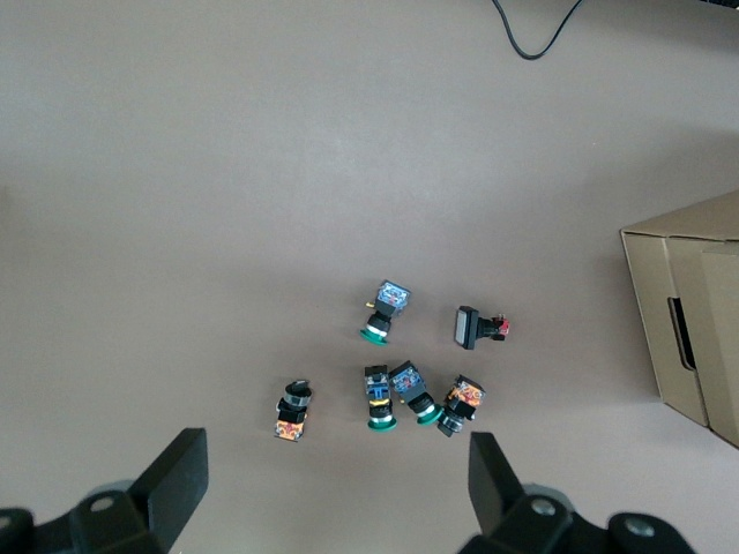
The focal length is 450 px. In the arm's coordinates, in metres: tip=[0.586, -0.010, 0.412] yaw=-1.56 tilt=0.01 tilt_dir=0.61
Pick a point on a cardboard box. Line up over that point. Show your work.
Cardboard box: at (684, 251)
Going straight down, the gripper lands at: (362, 290)
Offset right in the image ≈ 0.329 m
Offset up in the image ≈ 0.050 m
Image right, in the arm's axes = (cos(yaw), sin(yaw)) = (cos(-1.56), sin(-1.56)) = (0.011, -1.000)
Image up, in the arm's axes = (-sin(yaw), cos(yaw)) = (1.000, 0.011)
Move = offset right × image right + offset up × image up = 0.329 × (0.011, -1.000) + 0.050 × (1.000, 0.011) = (0.054, -0.328) m
New position = tip + move = (0.586, -0.010) + (0.054, -0.328) = (0.640, -0.338) m
Length of the move = √(0.054² + (-0.328)²) = 0.332 m
Already lined up (within 0.02 m)? 0.332 ≥ 0.02, so no
